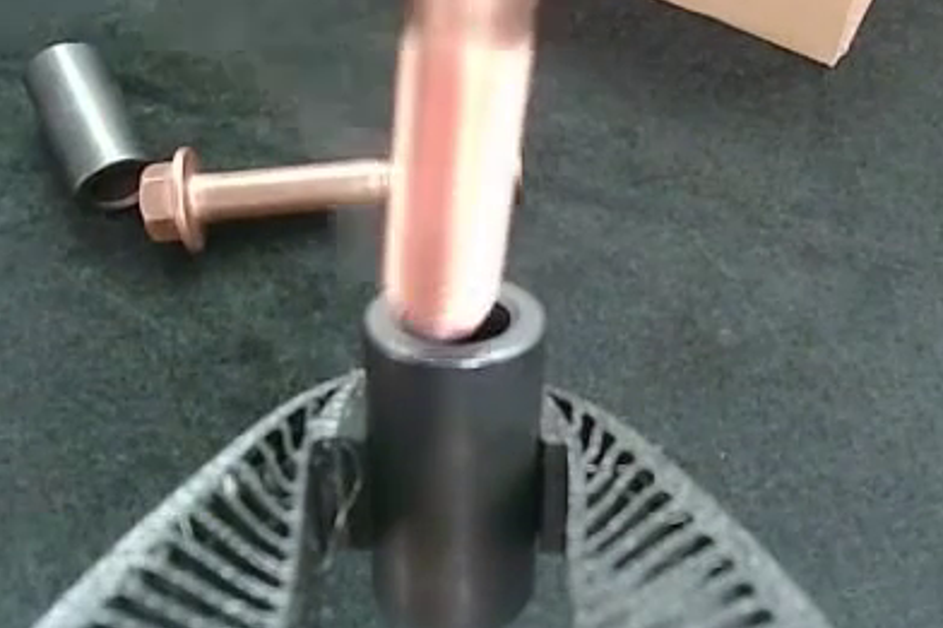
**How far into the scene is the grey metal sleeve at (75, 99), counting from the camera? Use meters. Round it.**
0.22

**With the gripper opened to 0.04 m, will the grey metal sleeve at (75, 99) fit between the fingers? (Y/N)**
Y.

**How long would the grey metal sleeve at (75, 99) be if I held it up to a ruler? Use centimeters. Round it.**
4

